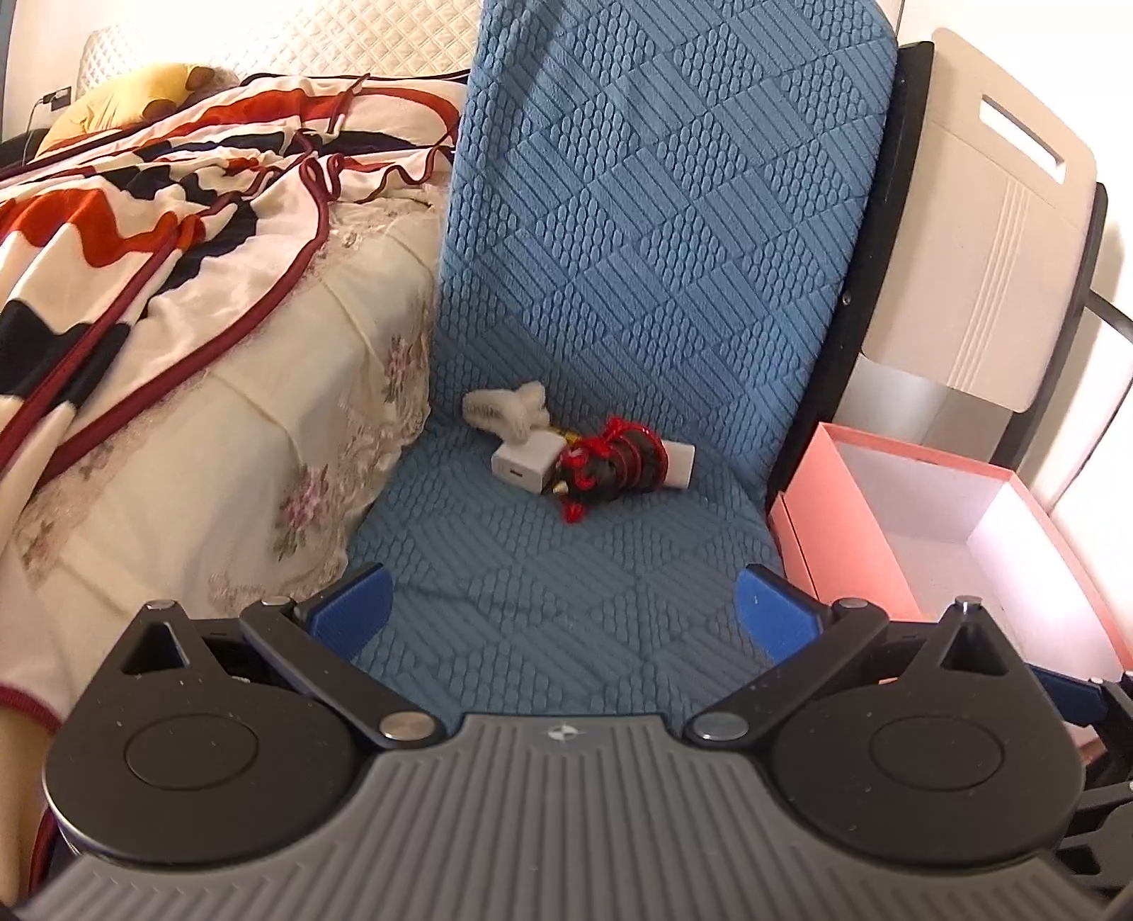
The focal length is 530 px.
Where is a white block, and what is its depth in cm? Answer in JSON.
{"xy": [678, 465], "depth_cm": 52.3}
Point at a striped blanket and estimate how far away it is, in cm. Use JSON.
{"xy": [163, 213], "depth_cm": 36.7}
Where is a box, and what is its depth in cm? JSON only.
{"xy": [872, 539], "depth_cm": 35.6}
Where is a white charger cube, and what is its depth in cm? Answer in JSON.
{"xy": [525, 465], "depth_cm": 48.8}
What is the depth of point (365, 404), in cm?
41.1
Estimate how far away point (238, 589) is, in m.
0.269
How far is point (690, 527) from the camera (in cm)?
50.3
